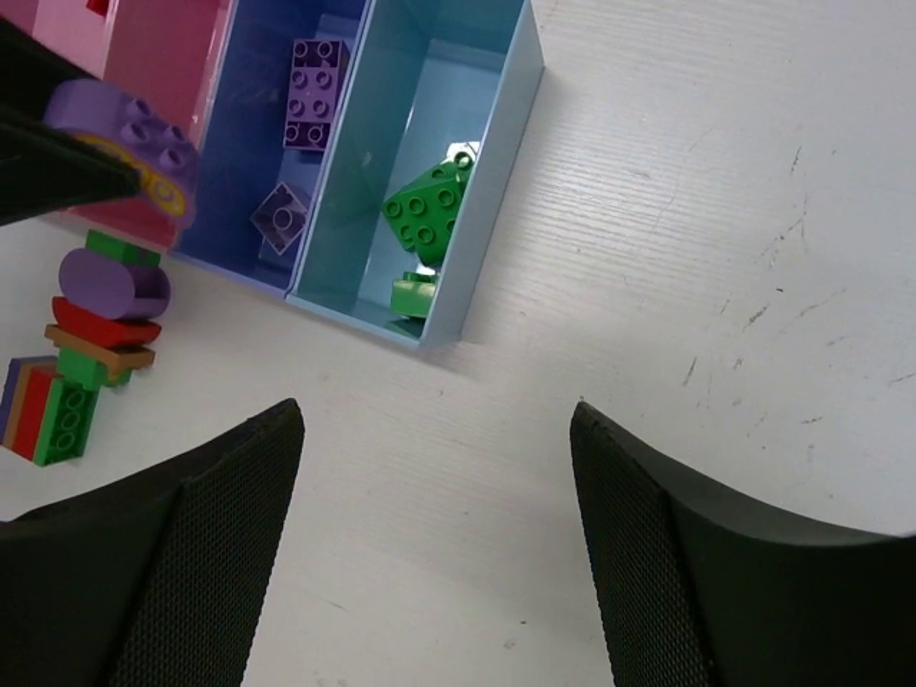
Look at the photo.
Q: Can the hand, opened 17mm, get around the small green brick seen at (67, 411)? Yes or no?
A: No.
